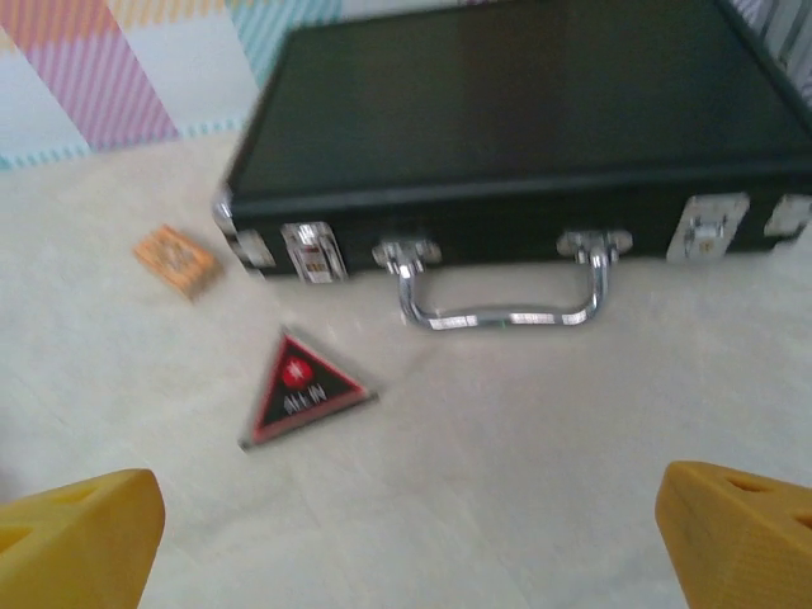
### If you read the image row by row starting at the top edge, which of the red-and-black triangle tag near (302,386) or the small orange block near (175,259) comes up first?
The small orange block

### If the photo is rotated 90 degrees clockwise, which ends up farther right: the red-and-black triangle tag near (302,386) or the small orange block near (175,259)?
The small orange block

### In a right-to-left scan of the image, is the small orange block near (175,259) met after or before the midpoint?
After

### Claim one: the small orange block near (175,259) sits left of the chrome handle. Claim two: the small orange block near (175,259) sits right of the chrome handle. Which claim is true, the second claim or the first claim?
The first claim

### Which way should the wrist shift in the image, left or right, to go from hovering above the chrome handle to hovering above the red-and-black triangle tag near (302,386)?
Left

